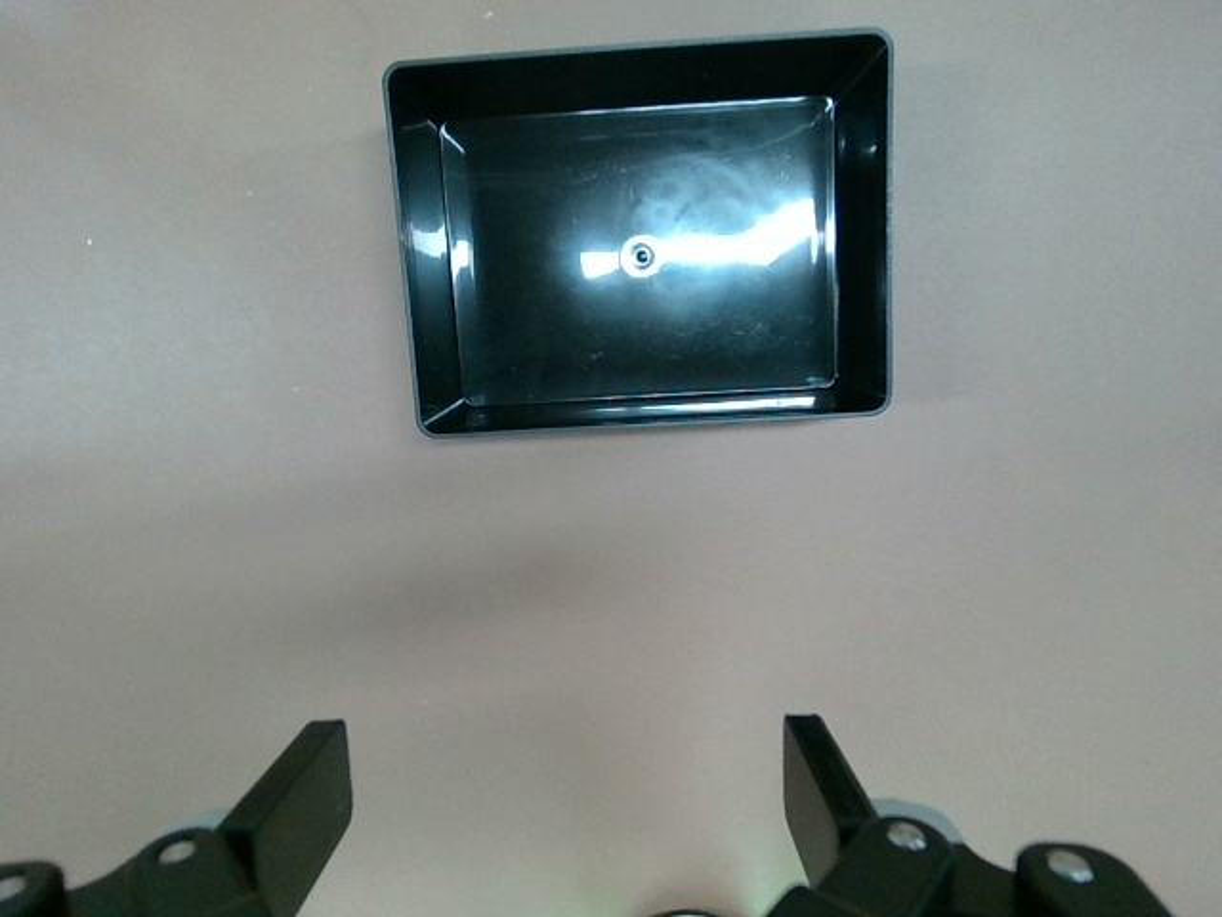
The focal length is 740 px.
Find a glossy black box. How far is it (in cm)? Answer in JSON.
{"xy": [642, 230], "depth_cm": 57.0}
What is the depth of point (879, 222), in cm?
50.0
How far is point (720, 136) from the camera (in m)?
0.557
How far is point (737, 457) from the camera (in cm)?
60.0
